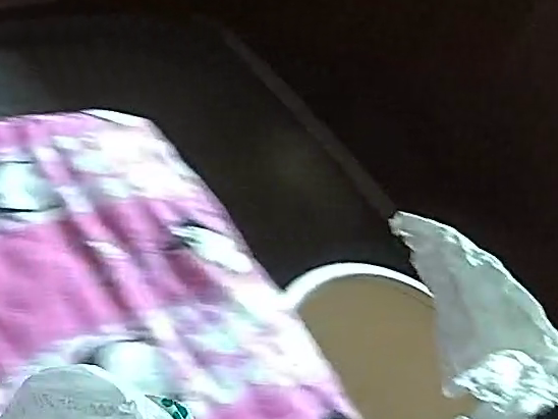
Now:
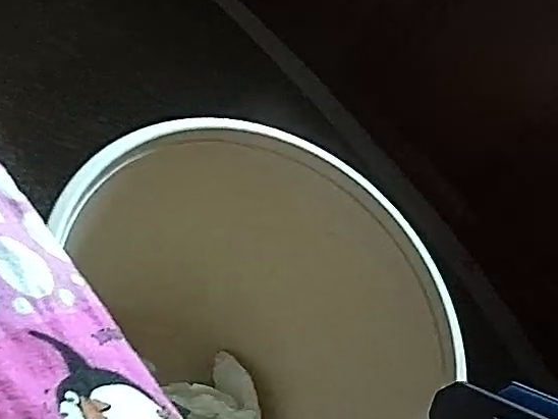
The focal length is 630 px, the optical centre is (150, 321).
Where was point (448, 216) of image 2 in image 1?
hidden
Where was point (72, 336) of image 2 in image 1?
[327, 391]
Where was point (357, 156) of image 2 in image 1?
hidden
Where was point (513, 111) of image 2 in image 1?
out of view
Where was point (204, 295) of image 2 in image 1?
hidden
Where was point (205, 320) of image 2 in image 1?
out of view
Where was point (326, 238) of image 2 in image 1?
[434, 358]
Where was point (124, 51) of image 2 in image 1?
[248, 188]
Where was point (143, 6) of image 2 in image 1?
[264, 148]
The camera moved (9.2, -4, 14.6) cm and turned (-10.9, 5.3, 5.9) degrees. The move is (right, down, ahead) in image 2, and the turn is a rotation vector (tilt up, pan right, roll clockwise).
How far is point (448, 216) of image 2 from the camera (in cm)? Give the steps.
Same point in image 1: hidden, so can't triangulate
Estimated depth ≈ 99.2 cm
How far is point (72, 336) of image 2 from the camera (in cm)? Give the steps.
Same point in image 1: (327, 391)
Lens distortion: too large to triangulate
Estimated depth ≈ 20.3 cm
